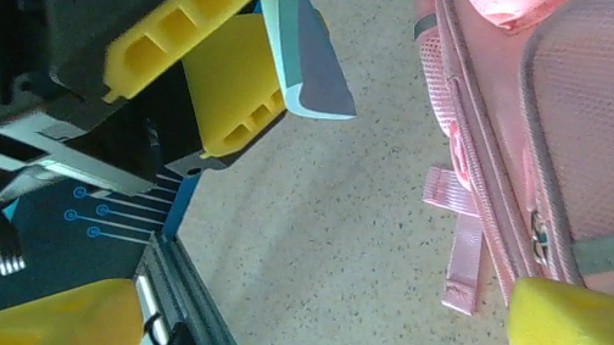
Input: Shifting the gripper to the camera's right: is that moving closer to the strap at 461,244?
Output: yes
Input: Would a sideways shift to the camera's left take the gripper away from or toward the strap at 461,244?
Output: away from
